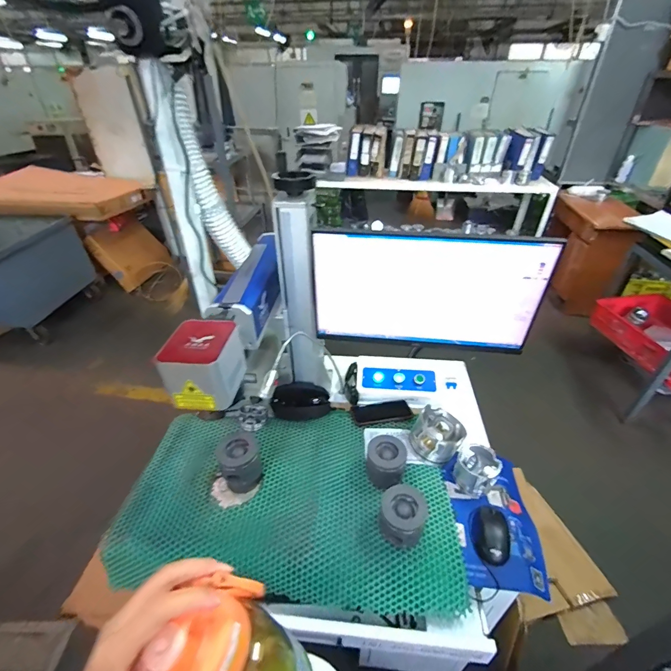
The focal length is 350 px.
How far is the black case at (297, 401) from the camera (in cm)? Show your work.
Endpoints: (270, 403), (329, 400)
True span: about 16.5 cm
Span in pixels = sqrt((329 - 270)^2 + (403 - 400)^2) = 59 px
Distance = focal length * true span / span in pixels = 350 * 16.5 / 59 = 97.9 cm
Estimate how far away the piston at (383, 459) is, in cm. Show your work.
Endpoints: (386, 434), (386, 489)
True span: about 12.4 cm
Span in pixels = 489 - 434 = 55 px
Distance = focal length * true span / span in pixels = 350 * 12.4 / 55 = 78.9 cm
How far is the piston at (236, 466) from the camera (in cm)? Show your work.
Endpoints: (239, 430), (239, 494)
True span: about 14.2 cm
Span in pixels = 494 - 430 = 64 px
Distance = focal length * true span / span in pixels = 350 * 14.2 / 64 = 77.7 cm
